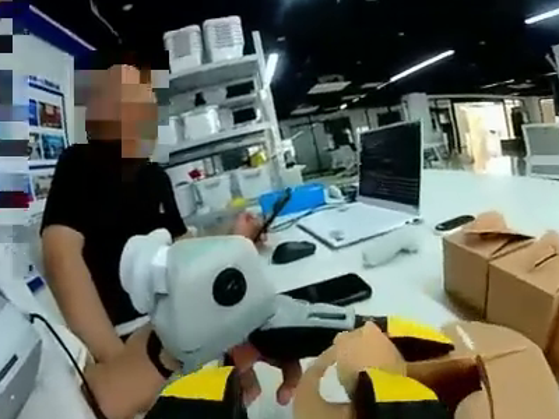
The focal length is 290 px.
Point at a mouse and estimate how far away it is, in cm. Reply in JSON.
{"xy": [289, 252], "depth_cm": 64.5}
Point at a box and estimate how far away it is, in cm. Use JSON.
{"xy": [530, 280], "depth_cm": 20.9}
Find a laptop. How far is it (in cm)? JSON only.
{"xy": [386, 204], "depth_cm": 83.3}
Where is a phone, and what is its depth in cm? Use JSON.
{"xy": [340, 291], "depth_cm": 43.9}
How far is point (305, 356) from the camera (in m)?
0.191
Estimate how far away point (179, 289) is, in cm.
14.0
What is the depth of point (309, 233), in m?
0.819
